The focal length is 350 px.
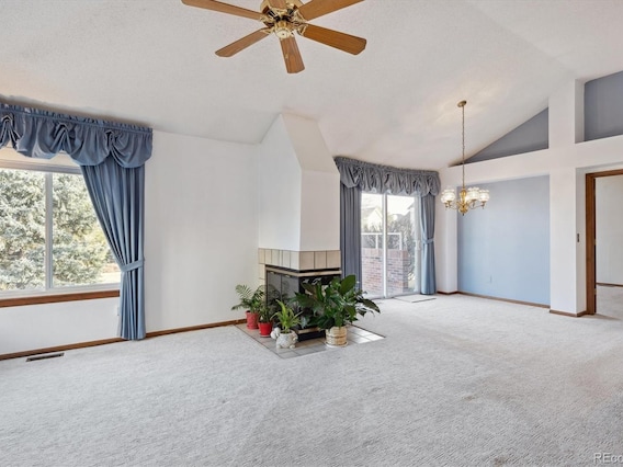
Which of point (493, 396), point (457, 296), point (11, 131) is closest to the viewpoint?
point (493, 396)

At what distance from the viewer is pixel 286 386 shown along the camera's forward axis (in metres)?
2.99

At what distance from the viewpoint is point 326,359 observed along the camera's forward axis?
3.62 metres

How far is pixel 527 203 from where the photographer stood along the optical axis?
20.1ft

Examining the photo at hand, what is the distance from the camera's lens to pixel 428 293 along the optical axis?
7.04 m

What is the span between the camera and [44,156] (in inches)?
146

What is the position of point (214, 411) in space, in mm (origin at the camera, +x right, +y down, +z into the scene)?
(-708, 1303, 2584)

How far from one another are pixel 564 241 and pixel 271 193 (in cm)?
449

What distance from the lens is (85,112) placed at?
3.89 meters

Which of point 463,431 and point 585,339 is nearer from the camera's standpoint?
point 463,431

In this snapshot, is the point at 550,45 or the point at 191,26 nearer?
the point at 191,26

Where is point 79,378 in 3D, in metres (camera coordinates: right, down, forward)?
(-2.08, 1.30, 3.18)

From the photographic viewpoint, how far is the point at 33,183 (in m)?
3.93

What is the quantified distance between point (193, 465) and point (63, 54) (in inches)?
138

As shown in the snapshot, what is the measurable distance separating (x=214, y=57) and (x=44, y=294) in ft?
10.4

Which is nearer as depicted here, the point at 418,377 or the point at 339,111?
the point at 418,377

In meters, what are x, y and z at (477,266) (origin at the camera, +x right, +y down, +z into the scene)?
(3.24, 0.65, 6.86)

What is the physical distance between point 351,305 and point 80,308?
3.08m

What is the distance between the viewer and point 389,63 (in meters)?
4.08

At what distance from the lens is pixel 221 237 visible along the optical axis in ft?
16.0

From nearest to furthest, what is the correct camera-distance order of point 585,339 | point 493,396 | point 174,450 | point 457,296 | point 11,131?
1. point 174,450
2. point 493,396
3. point 11,131
4. point 585,339
5. point 457,296

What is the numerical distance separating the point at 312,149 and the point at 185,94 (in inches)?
62.0

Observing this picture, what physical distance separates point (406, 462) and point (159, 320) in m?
3.47
